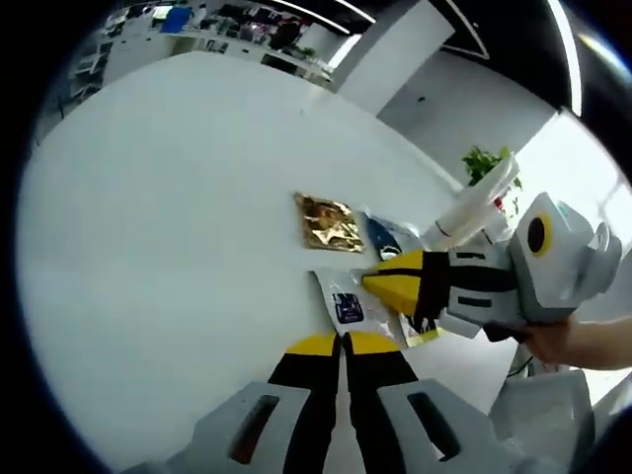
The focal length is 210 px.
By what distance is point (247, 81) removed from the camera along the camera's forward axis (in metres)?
0.346

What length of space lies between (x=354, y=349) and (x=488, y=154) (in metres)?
1.083

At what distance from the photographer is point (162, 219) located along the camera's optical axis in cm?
10.0

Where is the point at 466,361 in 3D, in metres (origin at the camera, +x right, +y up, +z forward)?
(0.153, -0.140, 0.183)

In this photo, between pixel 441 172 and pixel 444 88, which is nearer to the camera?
pixel 441 172

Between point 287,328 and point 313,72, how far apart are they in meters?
2.399

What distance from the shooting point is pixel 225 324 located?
0.093m

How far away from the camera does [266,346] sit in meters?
0.099

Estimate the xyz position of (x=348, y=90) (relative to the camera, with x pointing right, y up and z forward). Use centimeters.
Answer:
(13.4, 188.5, 207.5)

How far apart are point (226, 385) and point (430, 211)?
435 millimetres

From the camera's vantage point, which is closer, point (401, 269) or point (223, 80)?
point (401, 269)

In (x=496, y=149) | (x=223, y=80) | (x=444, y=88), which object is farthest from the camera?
(x=444, y=88)

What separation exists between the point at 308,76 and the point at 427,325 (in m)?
3.323

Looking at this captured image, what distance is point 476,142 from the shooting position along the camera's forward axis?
1.904m

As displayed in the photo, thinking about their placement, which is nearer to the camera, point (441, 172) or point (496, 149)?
point (441, 172)

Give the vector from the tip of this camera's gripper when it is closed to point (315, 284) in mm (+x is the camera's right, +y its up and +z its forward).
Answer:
(-12, 22, 19)

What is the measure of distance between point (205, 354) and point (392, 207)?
11.25 inches

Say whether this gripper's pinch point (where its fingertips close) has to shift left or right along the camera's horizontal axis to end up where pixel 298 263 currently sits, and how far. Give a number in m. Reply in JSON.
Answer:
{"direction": "left", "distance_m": 0.025}

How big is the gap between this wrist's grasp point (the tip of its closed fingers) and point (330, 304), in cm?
1.6

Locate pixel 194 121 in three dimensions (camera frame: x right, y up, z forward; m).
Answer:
(-0.166, 0.140, 0.168)

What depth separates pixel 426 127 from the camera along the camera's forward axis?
241.1 cm

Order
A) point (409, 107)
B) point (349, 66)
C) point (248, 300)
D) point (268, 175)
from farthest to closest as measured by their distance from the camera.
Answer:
point (409, 107) > point (349, 66) > point (268, 175) > point (248, 300)

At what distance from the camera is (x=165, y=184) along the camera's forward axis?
0.370 ft

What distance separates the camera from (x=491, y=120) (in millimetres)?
1703

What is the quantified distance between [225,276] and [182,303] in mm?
32

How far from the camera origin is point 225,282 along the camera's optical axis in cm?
10.7

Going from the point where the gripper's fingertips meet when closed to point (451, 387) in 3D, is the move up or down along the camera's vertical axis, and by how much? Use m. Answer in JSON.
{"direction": "down", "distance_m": 0.093}
